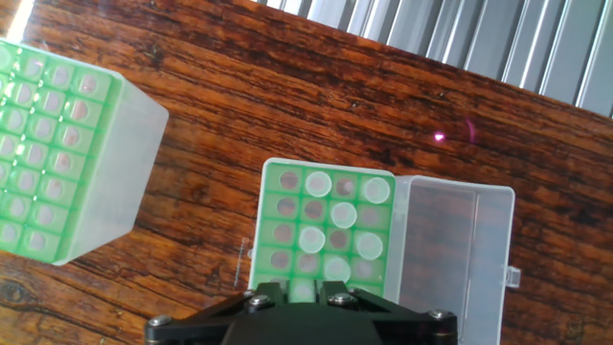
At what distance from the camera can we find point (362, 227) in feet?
0.879

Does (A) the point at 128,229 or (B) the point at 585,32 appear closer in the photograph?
(A) the point at 128,229

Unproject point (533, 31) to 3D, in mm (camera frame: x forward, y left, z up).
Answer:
(425, -219, 134)

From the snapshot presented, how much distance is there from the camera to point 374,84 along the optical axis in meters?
0.412

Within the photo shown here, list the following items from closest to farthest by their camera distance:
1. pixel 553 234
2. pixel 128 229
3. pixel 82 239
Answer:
pixel 82 239 < pixel 128 229 < pixel 553 234

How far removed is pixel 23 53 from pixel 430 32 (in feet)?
1.100

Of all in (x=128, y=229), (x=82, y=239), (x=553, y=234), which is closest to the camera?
(x=82, y=239)

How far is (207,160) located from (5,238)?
0.174 metres

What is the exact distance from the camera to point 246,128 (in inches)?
15.94

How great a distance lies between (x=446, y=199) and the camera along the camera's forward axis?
40.8cm

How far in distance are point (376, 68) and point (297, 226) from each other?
8.12 inches

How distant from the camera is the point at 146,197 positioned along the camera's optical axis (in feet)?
1.307

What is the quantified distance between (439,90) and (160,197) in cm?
28.1

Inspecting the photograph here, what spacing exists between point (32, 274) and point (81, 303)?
5.1cm

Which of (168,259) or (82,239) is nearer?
(82,239)

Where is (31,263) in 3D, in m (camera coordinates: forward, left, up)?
(0.391, 0.251, -0.085)

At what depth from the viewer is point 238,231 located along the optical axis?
1.320 ft

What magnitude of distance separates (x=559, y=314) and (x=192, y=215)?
36.2cm

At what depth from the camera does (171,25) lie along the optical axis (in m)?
0.403

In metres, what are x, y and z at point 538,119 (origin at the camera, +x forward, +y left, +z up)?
(0.420, -0.221, 0.048)

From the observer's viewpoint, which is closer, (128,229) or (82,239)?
(82,239)

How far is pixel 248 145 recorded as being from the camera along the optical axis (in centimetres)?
40.5

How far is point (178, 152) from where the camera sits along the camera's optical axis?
40.1 centimetres
